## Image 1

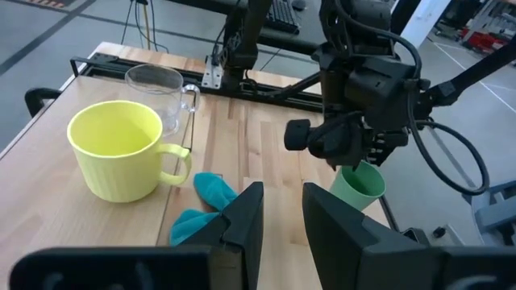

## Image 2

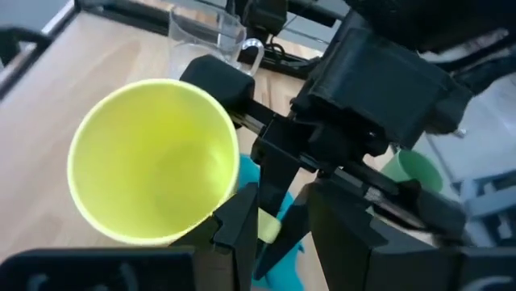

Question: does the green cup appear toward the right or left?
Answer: Right.

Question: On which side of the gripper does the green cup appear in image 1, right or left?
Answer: Right.

